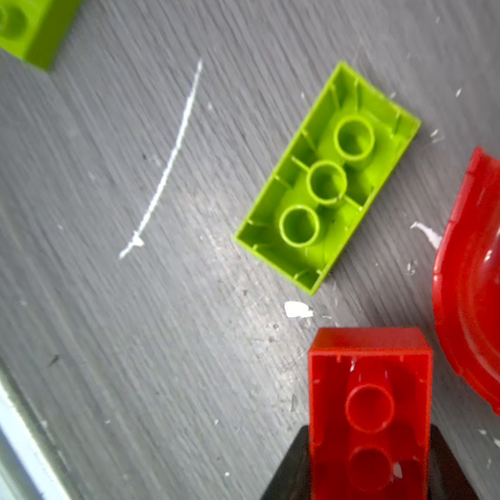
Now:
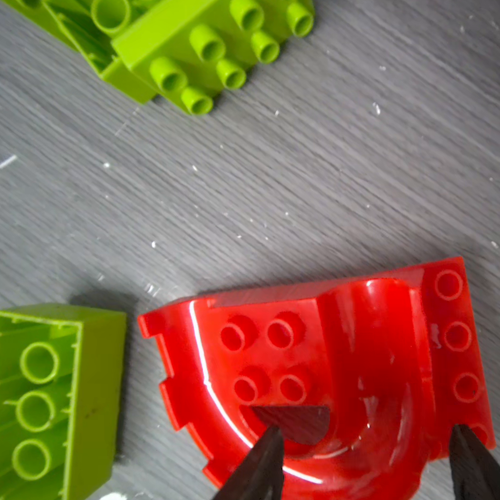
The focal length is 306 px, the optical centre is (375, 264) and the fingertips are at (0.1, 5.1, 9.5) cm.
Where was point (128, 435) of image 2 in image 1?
[344, 259]
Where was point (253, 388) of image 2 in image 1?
out of view
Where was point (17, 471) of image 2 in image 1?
[280, 230]
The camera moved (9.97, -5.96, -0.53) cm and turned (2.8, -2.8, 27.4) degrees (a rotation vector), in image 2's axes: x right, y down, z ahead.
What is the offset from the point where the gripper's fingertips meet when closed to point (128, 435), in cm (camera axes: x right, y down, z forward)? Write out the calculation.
Match in image 1: (344, 259)
Lens distortion: small
Corrected for the turn = (344, 259) rotated by (-2.8, 2.8, -27.4) degrees = (363, 285)
Disparity in x = 363 - 128 = 235 px
Pixels from centre = 363 - 375 = -12 px
Depth = (focal length · move right - pixels from centre · move ahead) / disparity = (306 · 9.97 - (-12) · (-0.53)) / 235 = (3050.82 - 6.36) / 235 = 3044.46 / 235 = 13.0 cm
Right of the camera ≈ -10.5 cm
Down from the camera ≈ 6.8 cm
From the fingertips = (right, down, depth) - fingertips = (-10.5, 6.8, 13.0) - (0.1, 5.1, 9.5) = (-10.6, 1.7, 3.5) cm
Would closing now pinch that exact spot? no
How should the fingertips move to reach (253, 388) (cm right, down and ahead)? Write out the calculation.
Match in image 1: out of view, so can't triangulate
Estimated depth ≈ 9.4 cm
Right of the camera ≈ -3.7 cm
Down from the camera ≈ 3.5 cm
From the fingertips = (right, down, depth) - fingertips = (-3.7, 3.5, 9.4) - (0.1, 5.1, 9.5) = (-3.8, -1.6, -0.1) cm
Would closing now pinch that exact spot? maybe
